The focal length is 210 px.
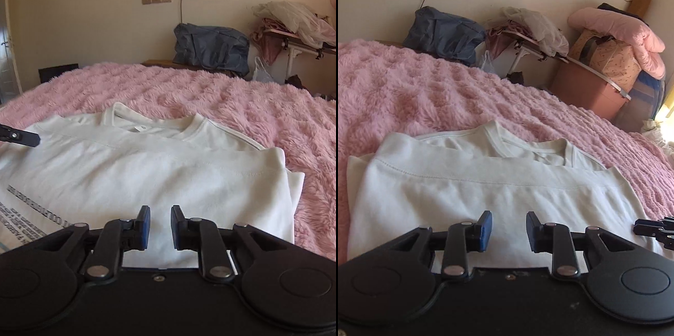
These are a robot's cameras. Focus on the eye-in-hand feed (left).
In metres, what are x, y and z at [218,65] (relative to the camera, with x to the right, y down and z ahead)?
(0.338, -0.664, 1.207)

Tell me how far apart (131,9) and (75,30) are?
0.69 meters

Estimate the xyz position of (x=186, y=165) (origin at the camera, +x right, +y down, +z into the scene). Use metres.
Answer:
(0.023, -0.004, 0.258)

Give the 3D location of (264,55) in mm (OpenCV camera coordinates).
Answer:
(695, -790, 1198)

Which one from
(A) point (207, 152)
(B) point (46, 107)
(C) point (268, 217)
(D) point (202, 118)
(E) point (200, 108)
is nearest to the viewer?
(C) point (268, 217)

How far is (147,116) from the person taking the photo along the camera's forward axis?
394 millimetres

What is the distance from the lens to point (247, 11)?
1.09 metres

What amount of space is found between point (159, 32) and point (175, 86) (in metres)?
1.22

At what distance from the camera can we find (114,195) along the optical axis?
0.22m

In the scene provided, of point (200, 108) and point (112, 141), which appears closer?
point (112, 141)

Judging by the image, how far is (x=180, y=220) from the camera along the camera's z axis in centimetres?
10.7

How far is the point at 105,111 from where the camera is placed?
393 mm

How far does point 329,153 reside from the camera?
280mm

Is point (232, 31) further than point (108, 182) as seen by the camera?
Yes

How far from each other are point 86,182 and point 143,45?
168.8cm

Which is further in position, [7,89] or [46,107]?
[7,89]

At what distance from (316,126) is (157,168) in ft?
1.16

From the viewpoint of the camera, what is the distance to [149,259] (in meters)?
0.16

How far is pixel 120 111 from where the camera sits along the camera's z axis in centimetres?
40.2

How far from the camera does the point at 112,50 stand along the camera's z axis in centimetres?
165.5

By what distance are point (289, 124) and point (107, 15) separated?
188.3cm

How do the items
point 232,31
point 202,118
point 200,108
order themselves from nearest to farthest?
point 202,118
point 200,108
point 232,31

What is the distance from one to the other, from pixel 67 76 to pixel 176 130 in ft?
1.93
